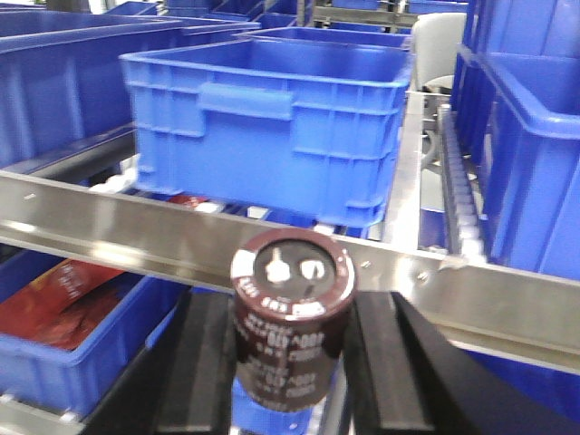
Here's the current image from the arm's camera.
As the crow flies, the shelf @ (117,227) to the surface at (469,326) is 16.1 in.
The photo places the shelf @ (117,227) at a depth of 21.2 in.
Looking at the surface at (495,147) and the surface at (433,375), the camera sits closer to the surface at (433,375).
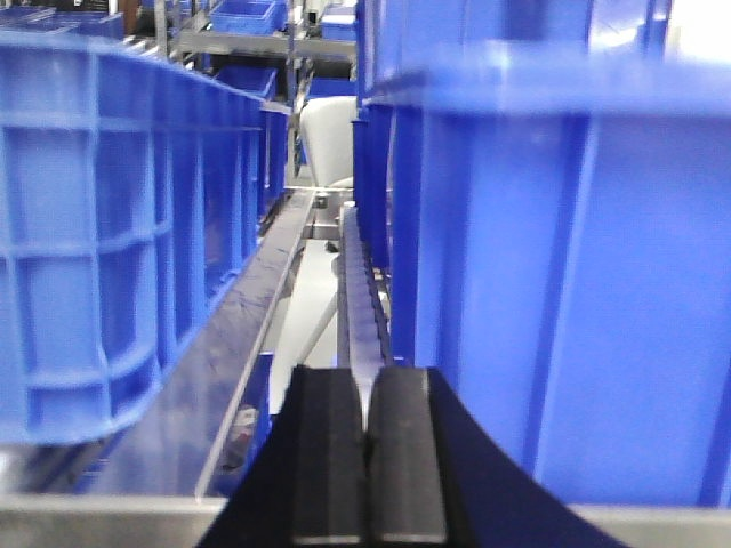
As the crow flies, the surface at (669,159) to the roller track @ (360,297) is 13.9 in.
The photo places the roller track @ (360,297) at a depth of 19.7 in.
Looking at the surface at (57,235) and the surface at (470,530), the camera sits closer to the surface at (470,530).
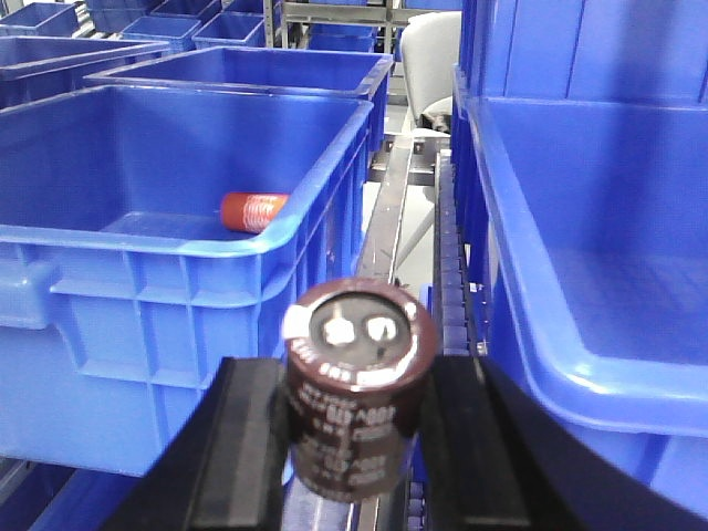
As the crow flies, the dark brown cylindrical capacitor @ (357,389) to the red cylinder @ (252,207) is 23.0 in.
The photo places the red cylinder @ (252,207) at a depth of 25.9 in.
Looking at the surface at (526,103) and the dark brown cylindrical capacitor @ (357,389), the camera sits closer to the dark brown cylindrical capacitor @ (357,389).
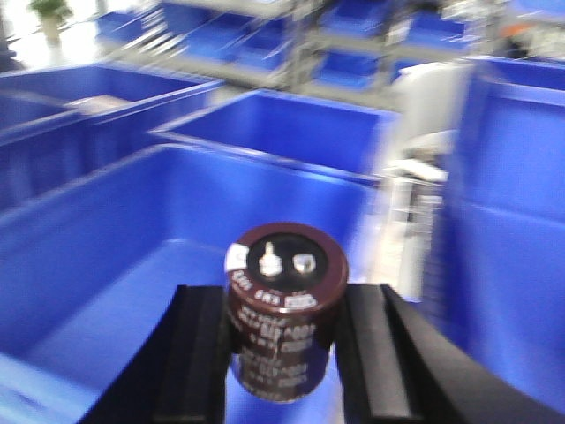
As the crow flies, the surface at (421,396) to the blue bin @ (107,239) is 19.9 in.
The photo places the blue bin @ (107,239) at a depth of 20.7 in.
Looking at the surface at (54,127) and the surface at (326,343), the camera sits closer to the surface at (326,343).
